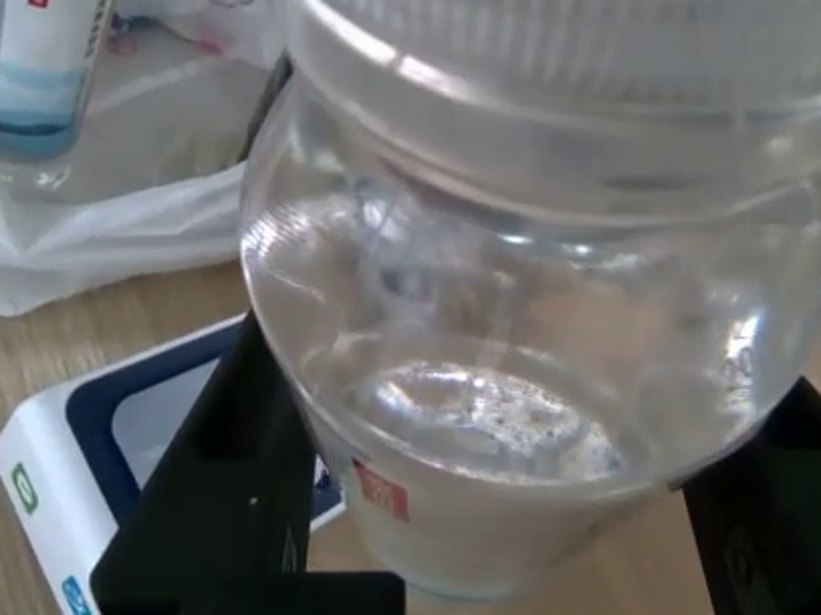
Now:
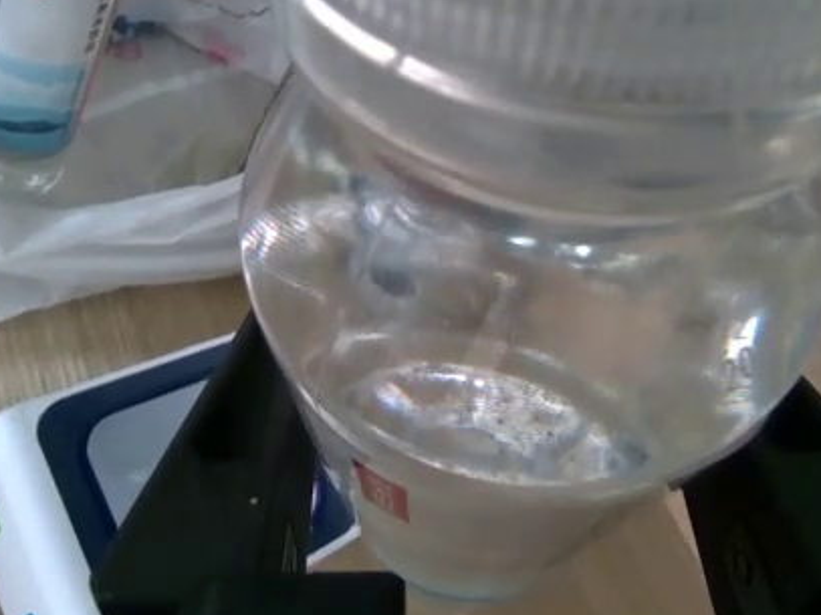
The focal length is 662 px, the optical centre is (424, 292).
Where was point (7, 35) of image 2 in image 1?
[12, 46]
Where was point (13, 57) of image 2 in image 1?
[19, 66]
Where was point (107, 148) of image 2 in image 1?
[110, 143]
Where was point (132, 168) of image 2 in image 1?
[134, 161]
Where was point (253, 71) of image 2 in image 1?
[245, 59]
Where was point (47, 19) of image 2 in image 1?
[49, 30]
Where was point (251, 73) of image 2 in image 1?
[243, 61]
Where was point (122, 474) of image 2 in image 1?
[144, 450]
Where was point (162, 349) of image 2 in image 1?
[174, 333]
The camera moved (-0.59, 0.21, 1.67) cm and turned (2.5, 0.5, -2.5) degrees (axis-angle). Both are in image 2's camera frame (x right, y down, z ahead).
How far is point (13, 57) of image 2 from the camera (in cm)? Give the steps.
Same point in image 1: (19, 66)
Lens distortion: small
Corrected for the turn = (19, 66) rotated by (-2.5, -0.5, 2.5) degrees = (26, 79)
Disparity in y = 79 − 57 = 22 px
Pixels from centre = 79 − 292 = -213 px
Depth = (focal length × move down − pixels from centre × move ahead) ÷ disparity = (662 × 0.21 − (-213) × 1.67) ÷ 22 = (139.02 − (-355.71)) ÷ 22 = 494.73 ÷ 22 = 22.5 cm
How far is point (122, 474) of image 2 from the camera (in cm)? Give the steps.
Same point in image 1: (144, 450)
Lens distortion: small
Corrected for the turn = (144, 450) rotated by (-2.5, -0.5, 2.5) degrees = (127, 469)
Disparity in x = 127 − 122 = 5 px, too small to triangulate
Estimated depth ≈ 21.0 cm
